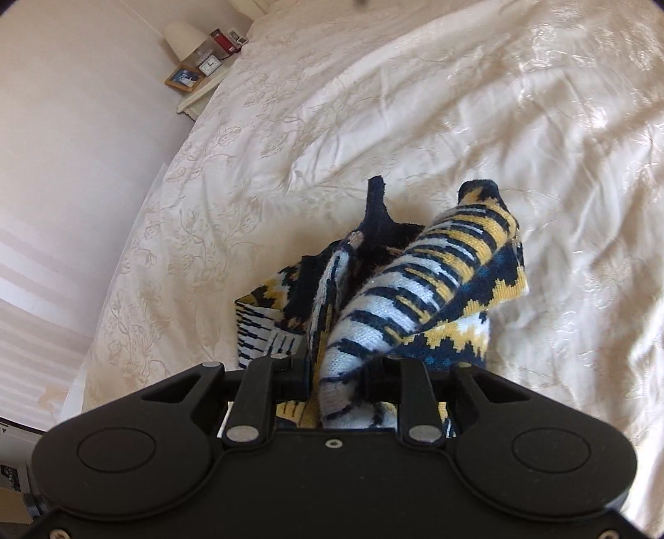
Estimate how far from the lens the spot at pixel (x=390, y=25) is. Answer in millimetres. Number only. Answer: 499
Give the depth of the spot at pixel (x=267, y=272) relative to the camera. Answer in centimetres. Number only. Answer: 35.6
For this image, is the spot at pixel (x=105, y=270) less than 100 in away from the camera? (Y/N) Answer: Y
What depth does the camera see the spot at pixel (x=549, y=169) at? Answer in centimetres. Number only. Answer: 23.3
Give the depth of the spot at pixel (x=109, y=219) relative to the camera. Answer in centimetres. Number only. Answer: 112.4
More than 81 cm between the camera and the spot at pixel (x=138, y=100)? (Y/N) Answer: Y
